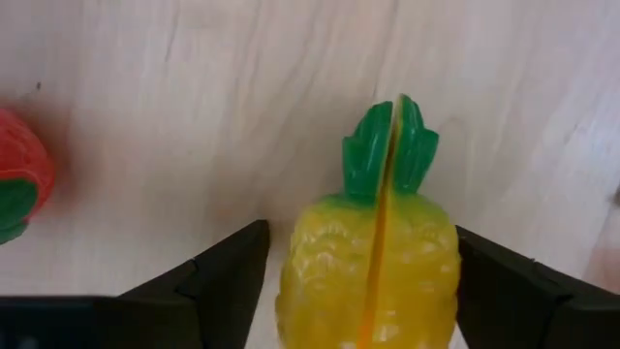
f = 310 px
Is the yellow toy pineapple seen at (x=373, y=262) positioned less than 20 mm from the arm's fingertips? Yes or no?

No.

